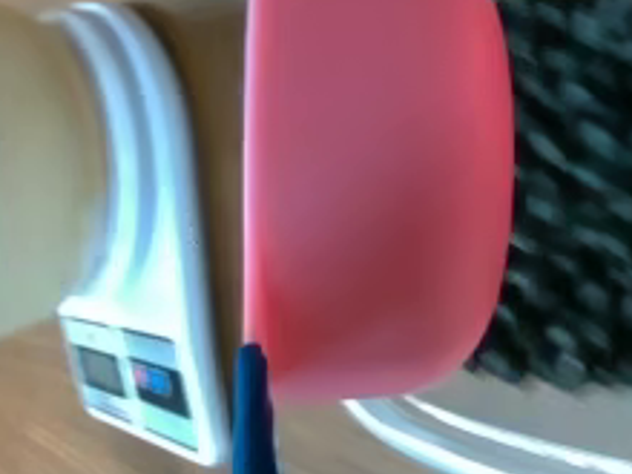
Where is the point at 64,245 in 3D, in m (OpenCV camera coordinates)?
(-0.106, 0.004, 0.389)

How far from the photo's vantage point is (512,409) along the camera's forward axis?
0.28 meters

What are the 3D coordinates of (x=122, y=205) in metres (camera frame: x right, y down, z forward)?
(-0.085, -0.014, 0.403)

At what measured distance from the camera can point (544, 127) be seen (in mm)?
210

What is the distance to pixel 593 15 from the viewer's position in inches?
7.73

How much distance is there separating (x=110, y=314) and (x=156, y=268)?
6.5 cm

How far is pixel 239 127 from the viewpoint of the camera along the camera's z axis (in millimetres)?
391

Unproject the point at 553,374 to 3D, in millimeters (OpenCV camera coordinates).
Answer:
(55, 32, 220)

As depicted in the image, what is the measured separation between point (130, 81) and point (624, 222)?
10.32 inches

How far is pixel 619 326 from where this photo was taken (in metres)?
0.20

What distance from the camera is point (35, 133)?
371 mm

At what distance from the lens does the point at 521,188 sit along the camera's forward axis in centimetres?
21.8

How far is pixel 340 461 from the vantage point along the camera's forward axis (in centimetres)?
36.2

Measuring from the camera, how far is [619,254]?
200 mm
